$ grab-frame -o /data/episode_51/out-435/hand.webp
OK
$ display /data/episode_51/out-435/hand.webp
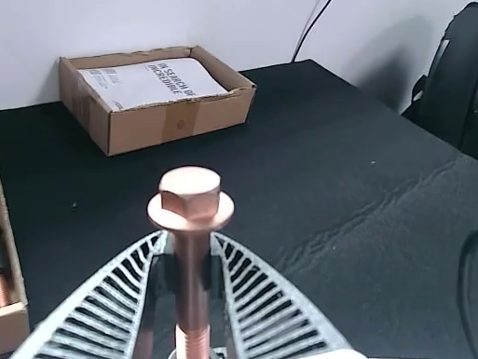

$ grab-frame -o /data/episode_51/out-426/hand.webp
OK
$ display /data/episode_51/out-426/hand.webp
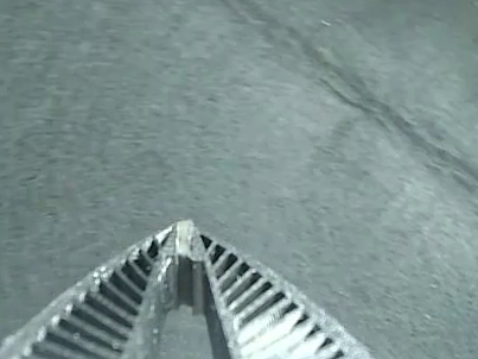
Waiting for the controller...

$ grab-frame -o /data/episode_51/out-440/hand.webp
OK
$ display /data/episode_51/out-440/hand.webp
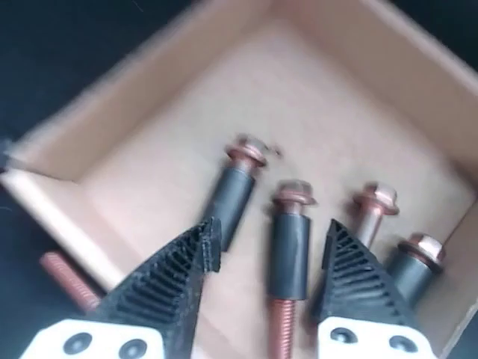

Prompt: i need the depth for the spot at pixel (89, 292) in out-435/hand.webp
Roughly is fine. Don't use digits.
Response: Ten centimetres.

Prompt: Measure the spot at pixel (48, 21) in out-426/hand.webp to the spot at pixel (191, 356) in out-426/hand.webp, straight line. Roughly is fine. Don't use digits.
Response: Thirteen centimetres.

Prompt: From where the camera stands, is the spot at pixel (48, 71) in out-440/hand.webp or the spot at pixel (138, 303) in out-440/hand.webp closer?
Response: The spot at pixel (138, 303) in out-440/hand.webp.

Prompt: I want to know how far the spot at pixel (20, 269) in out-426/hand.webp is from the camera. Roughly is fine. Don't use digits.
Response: Sixteen centimetres.

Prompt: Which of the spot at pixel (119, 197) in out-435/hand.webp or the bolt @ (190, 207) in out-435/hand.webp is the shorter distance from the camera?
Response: The bolt @ (190, 207) in out-435/hand.webp.

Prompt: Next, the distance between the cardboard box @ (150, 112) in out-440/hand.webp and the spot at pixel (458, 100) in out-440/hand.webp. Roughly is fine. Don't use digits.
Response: Fourteen centimetres.

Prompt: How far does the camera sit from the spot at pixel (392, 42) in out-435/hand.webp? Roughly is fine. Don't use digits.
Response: Ninety-eight centimetres.

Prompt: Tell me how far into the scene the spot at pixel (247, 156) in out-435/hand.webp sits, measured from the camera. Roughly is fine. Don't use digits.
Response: Forty-nine centimetres.

